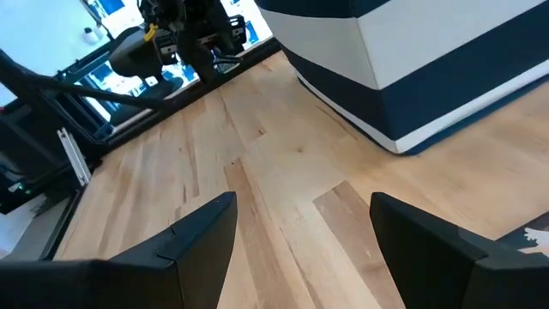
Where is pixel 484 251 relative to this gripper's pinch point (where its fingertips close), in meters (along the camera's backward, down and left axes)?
(0.048, 0.003, -0.035)

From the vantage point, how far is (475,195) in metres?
0.23

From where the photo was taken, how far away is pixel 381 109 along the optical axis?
248mm

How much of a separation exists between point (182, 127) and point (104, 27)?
3059 mm

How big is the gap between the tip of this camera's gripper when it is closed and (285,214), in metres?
0.20

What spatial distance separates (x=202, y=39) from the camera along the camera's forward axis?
53.5 centimetres

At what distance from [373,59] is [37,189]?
2.930ft

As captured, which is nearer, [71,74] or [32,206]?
[32,206]

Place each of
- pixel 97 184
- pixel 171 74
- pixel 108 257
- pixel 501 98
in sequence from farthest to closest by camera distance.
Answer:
pixel 171 74, pixel 97 184, pixel 108 257, pixel 501 98

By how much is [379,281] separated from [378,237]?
0.14 metres

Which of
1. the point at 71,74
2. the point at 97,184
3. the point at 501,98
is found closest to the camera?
the point at 501,98

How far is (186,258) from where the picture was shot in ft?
0.20

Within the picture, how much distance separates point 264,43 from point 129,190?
523 mm

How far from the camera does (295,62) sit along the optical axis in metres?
0.44

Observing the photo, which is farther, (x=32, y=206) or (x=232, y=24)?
(x=32, y=206)

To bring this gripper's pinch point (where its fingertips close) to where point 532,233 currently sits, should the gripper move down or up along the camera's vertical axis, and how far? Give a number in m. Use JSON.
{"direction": "down", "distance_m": 0.035}

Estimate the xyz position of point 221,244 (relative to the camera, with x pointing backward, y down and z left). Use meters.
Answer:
(-0.086, 0.027, 0.018)

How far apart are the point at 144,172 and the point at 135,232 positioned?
0.17m

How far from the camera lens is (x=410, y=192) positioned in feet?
0.85

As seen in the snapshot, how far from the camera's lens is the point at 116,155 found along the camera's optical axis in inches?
27.02

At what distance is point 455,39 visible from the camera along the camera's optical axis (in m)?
0.21

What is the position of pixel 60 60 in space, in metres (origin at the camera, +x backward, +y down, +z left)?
(-2.533, -0.875, 2.021)

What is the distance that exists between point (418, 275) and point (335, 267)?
17.5 centimetres

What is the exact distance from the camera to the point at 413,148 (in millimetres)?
282

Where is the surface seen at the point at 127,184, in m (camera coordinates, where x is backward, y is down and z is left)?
(-0.533, 0.057, 0.294)

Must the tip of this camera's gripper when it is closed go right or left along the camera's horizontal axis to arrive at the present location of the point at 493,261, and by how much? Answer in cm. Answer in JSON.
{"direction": "right", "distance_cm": 3.4}

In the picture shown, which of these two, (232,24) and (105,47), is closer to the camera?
(232,24)
